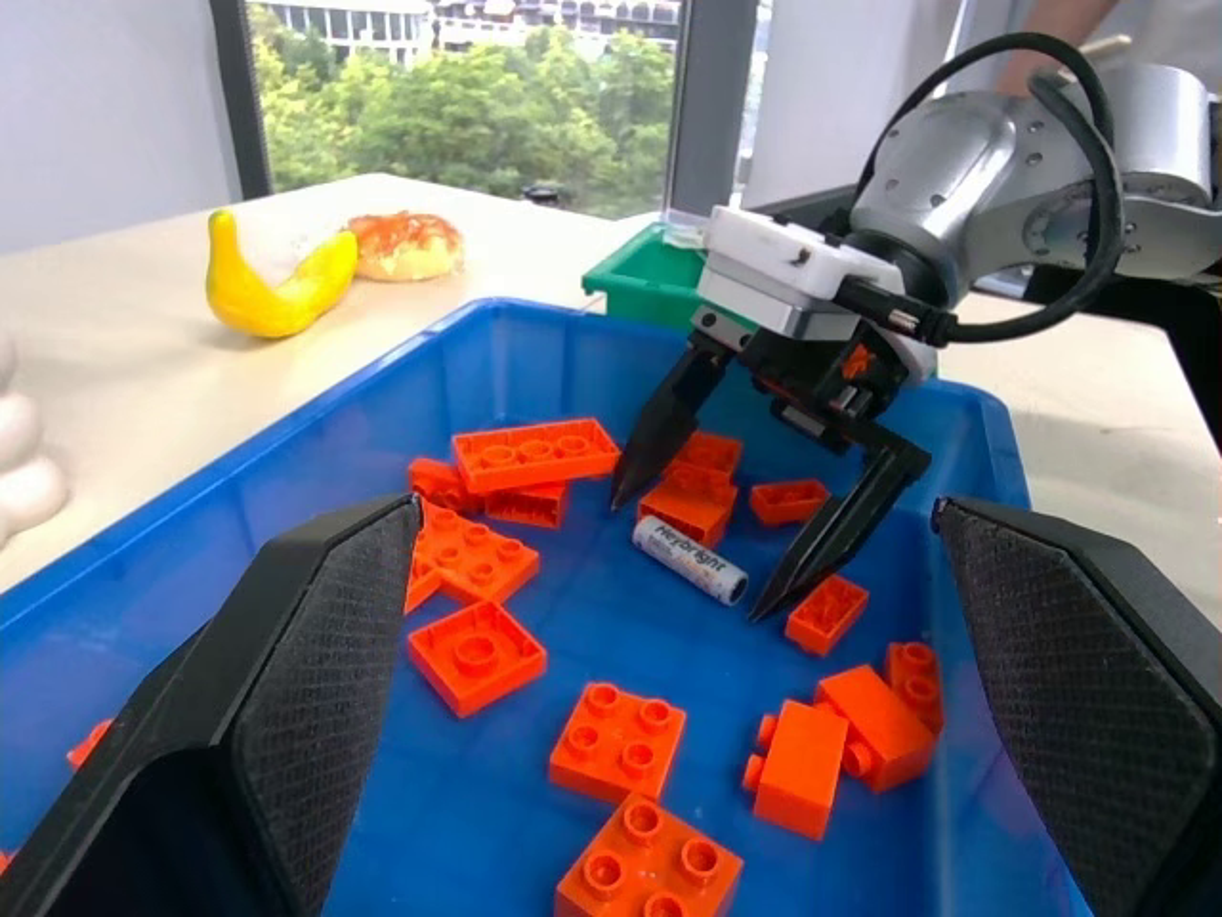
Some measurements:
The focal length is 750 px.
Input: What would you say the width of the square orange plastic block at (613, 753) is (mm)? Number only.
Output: 30
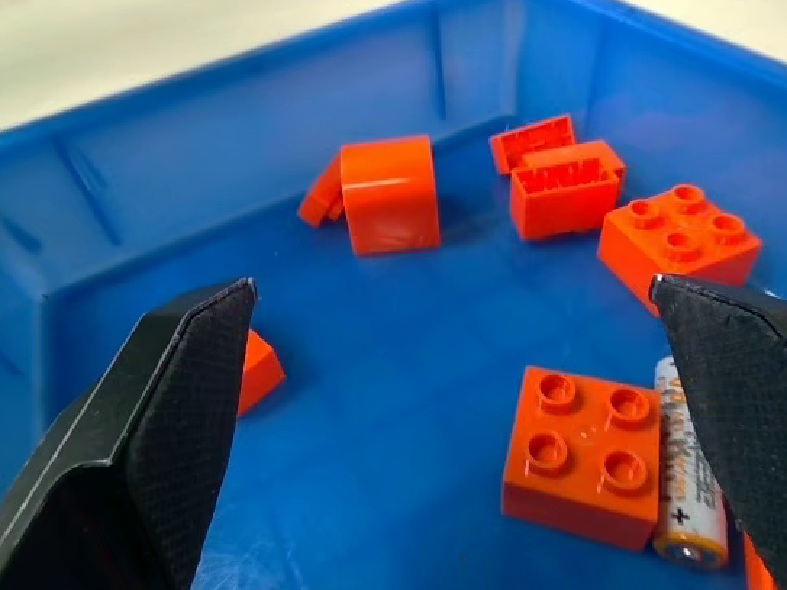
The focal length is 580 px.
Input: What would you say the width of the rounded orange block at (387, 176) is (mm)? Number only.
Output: 31
